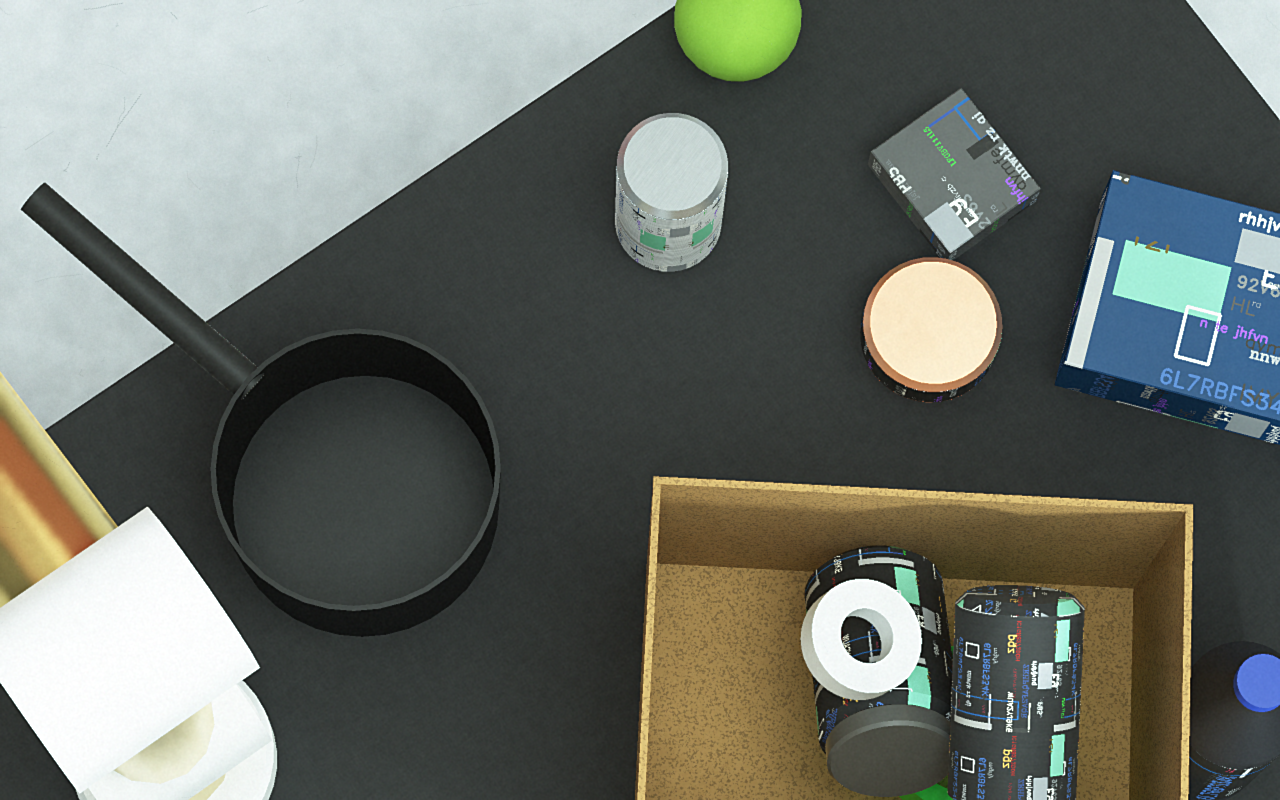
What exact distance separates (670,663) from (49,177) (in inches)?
35.79

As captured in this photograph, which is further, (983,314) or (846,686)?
(983,314)

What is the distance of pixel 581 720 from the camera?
242.1 centimetres

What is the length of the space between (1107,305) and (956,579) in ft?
0.622

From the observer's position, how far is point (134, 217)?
10.233 feet

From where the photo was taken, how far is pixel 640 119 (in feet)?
8.246

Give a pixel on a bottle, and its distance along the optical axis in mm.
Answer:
(1232, 718), 2236 mm

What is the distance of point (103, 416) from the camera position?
2462 millimetres

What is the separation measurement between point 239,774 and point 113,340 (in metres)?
0.787

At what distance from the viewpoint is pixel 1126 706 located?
7.955ft

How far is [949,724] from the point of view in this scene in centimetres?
228.5

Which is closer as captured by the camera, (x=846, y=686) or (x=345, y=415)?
(x=846, y=686)

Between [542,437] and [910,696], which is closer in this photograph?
[910,696]

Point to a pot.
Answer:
(329, 456)

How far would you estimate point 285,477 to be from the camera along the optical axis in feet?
8.038

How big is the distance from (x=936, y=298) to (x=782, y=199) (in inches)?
4.82

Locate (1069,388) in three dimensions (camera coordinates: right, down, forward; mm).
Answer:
(264, -7, 2472)

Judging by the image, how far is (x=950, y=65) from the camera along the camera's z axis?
99.41 inches

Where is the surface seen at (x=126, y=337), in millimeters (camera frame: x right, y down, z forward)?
(-395, -48, 3096)
